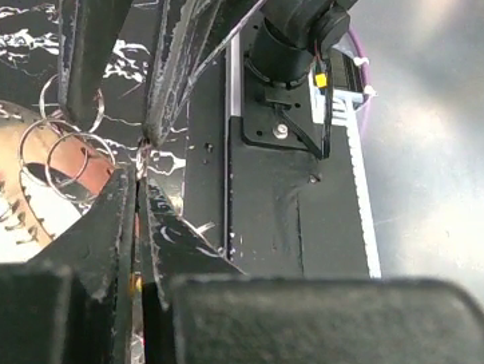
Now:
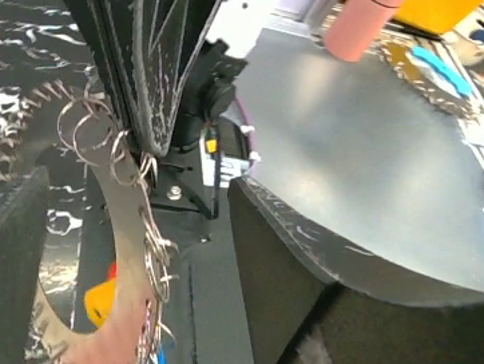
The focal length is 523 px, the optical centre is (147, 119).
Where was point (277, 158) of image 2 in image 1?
[394, 92]
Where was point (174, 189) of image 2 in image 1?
[281, 127]
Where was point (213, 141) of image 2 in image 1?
[323, 75]
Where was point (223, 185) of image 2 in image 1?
[335, 122]
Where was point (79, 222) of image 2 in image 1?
[183, 162]
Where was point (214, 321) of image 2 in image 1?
[324, 264]
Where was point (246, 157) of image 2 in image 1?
[361, 91]
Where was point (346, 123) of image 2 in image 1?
[478, 51]
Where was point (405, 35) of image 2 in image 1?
out of view
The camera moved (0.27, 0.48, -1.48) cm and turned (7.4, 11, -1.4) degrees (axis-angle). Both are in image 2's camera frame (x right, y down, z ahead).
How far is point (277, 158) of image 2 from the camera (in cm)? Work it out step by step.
Match in image 1: (394, 92)
Lens distortion: small
Without the rotation = (394, 92) rotated by (-7.4, -11, 1.4) degrees = (280, 164)
Shift in y = 164 - 158 = 6 px, too small to triangulate
Depth ≈ 61.2 cm
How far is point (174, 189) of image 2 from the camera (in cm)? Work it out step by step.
Match in image 1: (281, 127)
Lens distortion: small
Without the rotation = (281, 127) rotated by (-7.4, -11, 1.4) degrees = (177, 196)
Shift in y = 196 - 189 = 7 px, too small to triangulate
Depth ≈ 52.5 cm
